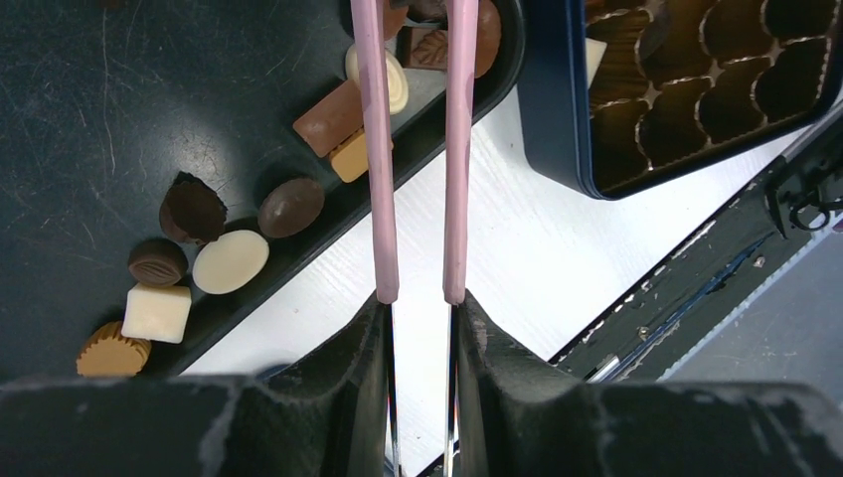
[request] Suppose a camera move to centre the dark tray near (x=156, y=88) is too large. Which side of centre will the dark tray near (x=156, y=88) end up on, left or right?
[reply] Right
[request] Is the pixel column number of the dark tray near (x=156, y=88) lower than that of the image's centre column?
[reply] Yes
